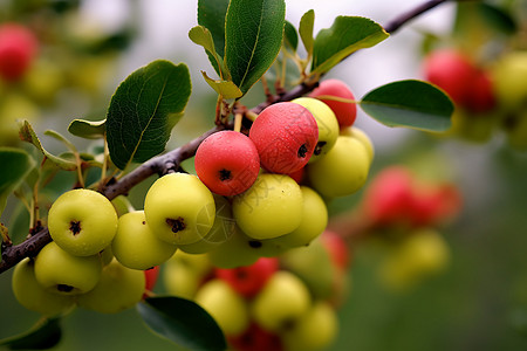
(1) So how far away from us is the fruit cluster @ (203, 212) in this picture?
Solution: 22.8cm from the camera.
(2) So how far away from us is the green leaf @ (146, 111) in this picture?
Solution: 23.9cm from the camera.
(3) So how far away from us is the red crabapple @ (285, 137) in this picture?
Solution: 23.3cm from the camera.
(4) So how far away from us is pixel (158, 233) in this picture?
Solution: 23.1cm from the camera.
